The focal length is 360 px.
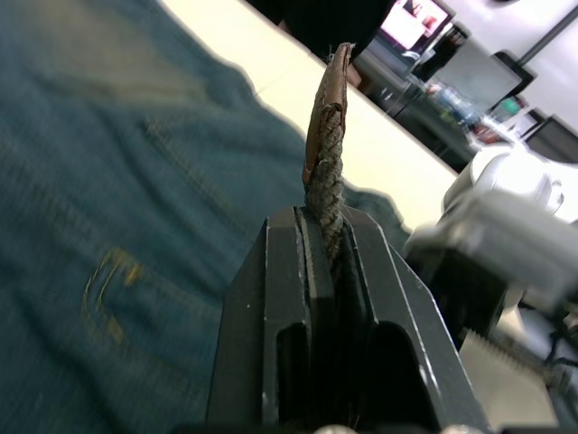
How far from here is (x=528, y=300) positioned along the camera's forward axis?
149 millimetres

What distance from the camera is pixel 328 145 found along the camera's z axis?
0.08 meters

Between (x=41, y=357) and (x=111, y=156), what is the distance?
0.435 ft

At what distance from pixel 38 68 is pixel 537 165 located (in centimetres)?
34.5

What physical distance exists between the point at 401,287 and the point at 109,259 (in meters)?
0.16

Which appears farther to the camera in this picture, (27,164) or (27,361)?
(27,164)

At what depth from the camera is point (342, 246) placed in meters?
0.07

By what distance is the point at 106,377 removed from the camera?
144 millimetres

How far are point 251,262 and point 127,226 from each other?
0.514 ft

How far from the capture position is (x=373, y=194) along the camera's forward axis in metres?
0.40

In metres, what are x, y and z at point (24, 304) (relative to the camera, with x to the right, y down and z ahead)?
(-0.108, 0.036, 0.145)

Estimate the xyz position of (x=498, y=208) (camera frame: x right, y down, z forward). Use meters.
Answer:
(0.083, -0.003, 0.139)

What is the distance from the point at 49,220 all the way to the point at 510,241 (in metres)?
0.21

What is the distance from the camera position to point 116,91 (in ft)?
0.92

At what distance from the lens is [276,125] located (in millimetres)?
389

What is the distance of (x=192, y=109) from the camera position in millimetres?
322

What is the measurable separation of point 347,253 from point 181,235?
0.17 meters

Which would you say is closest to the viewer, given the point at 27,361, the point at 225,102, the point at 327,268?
the point at 327,268

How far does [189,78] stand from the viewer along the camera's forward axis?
364 millimetres

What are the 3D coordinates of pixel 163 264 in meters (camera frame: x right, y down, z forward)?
(-0.068, 0.026, 0.196)

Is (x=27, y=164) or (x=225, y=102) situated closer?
(x=27, y=164)

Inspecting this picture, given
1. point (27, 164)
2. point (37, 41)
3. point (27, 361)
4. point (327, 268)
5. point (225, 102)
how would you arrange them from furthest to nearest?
point (225, 102), point (37, 41), point (27, 164), point (27, 361), point (327, 268)

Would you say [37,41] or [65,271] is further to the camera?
[37,41]
